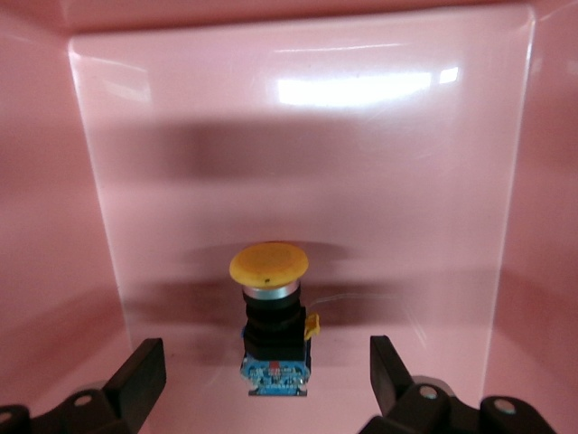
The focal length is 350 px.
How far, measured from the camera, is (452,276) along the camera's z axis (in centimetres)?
19.2

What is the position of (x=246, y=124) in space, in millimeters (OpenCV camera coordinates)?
(-23, -47, 175)

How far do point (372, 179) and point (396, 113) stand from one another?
34mm

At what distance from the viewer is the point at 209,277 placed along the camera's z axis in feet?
0.66

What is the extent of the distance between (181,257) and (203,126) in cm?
7.5

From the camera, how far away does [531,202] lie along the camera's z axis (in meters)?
0.16

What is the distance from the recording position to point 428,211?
18.3cm

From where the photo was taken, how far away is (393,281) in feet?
0.64

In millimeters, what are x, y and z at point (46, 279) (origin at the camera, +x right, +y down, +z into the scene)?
(-116, 29, 164)

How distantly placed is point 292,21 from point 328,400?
0.22 metres

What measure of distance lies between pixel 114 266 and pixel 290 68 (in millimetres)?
149

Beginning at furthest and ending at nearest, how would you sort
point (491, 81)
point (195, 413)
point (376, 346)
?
point (195, 413), point (491, 81), point (376, 346)

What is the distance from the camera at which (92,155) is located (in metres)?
0.18

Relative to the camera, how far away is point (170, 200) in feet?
0.62

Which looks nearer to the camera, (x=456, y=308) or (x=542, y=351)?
(x=542, y=351)

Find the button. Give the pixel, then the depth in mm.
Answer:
[272,316], 173 mm

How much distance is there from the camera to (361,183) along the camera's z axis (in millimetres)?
181
